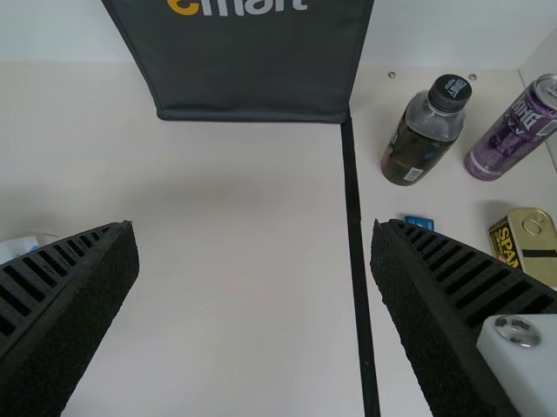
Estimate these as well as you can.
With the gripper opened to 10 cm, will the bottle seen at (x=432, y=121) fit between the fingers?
yep
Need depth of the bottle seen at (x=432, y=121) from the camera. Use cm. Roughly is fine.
about 38 cm
